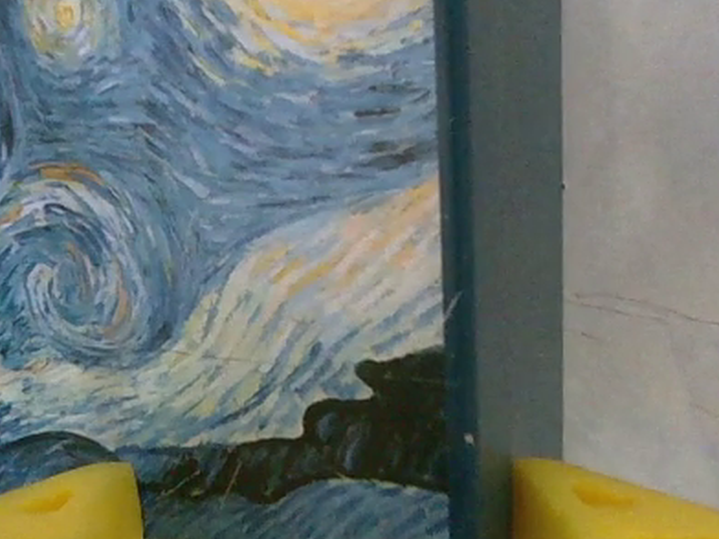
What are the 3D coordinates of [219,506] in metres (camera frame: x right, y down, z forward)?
(-0.017, 0.029, 0.090)

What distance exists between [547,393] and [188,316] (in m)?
0.064

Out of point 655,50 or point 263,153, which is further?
point 655,50

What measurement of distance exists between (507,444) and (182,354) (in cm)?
4.1

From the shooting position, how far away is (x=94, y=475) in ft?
0.276

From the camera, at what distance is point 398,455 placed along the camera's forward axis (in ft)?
0.260

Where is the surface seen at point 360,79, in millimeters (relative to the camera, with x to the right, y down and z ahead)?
(0, -20, 73)

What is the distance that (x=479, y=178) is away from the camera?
74 millimetres

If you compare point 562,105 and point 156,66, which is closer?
point 156,66

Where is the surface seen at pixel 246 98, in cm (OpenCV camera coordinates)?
(-1.3, -1.9, 7.9)

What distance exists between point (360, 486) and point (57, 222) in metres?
0.051

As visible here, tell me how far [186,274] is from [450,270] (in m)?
0.032

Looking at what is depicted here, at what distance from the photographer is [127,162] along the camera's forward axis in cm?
8.6

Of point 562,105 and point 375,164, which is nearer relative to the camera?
point 375,164

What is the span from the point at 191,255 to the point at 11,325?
33 mm

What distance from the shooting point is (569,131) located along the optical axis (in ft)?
0.444

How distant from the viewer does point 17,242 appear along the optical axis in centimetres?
9.6

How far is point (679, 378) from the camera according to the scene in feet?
0.446

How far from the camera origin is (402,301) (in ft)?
0.249

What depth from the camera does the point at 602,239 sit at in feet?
0.449

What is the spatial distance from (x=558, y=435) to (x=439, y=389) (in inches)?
2.73
